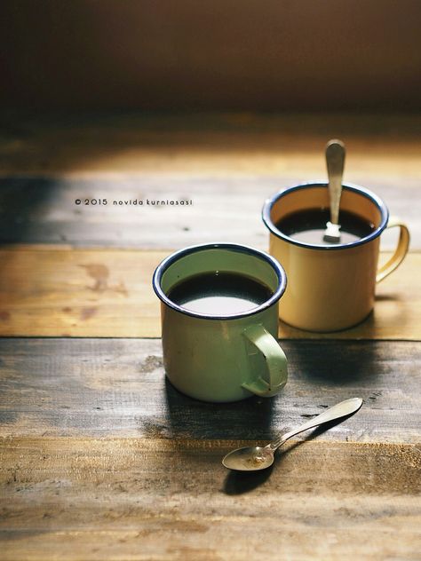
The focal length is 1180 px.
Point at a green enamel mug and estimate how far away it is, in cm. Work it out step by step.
Pixel: (223, 334)
Endpoints: (209, 243), (234, 399)
Span in the image = √((234 - 209)² + (399 - 243)²) = 158 px
True span ≈ 9.3 cm
Distance from the camera = focal length · true span / span in the image = 1180 · 9.3 / 158 = 69.5 cm
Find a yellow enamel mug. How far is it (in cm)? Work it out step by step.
Pixel: (331, 266)
Endpoints: (326, 185), (328, 330)
Span in the image = √((328 - 326)² + (330 - 185)²) = 145 px
True span ≈ 9.3 cm
Distance from the camera = focal length · true span / span in the image = 1180 · 9.3 / 145 = 75.7 cm
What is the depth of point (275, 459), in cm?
68.4
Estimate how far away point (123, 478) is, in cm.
67.2
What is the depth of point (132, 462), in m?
0.683
